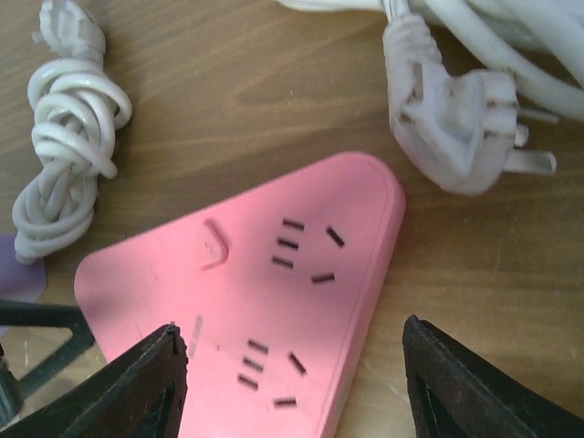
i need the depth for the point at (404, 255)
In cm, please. It's roughly 12.9 cm from the lens.
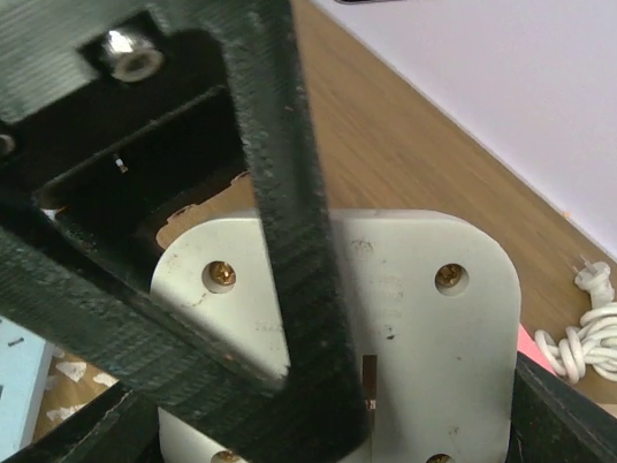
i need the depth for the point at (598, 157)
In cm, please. It's roughly 49.1 cm from the lens.
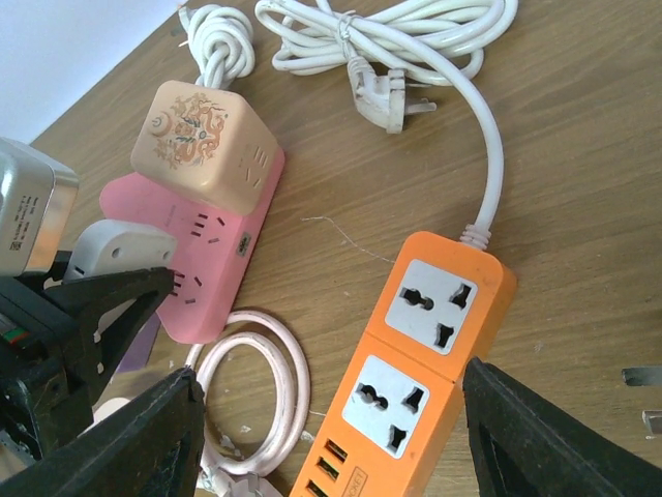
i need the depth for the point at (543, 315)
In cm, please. It's roughly 18.3 cm from the lens.
